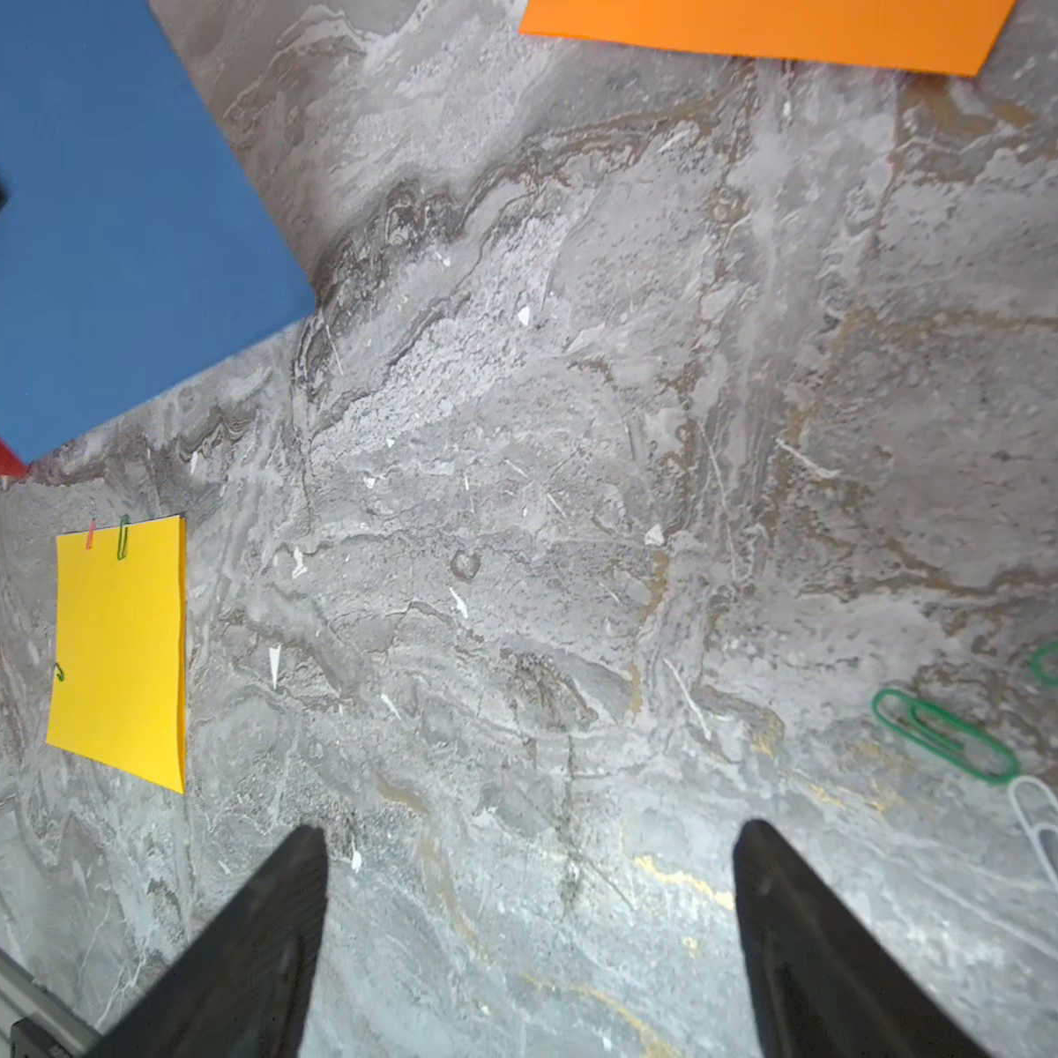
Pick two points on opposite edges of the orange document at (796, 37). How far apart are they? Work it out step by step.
True size ≈ 12.4 cm
Endpoints: (570, 37), (995, 37)
Size in the image = 995 − 570 = 425 px
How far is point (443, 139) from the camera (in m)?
0.236
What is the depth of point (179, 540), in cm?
35.4
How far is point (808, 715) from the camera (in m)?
0.151
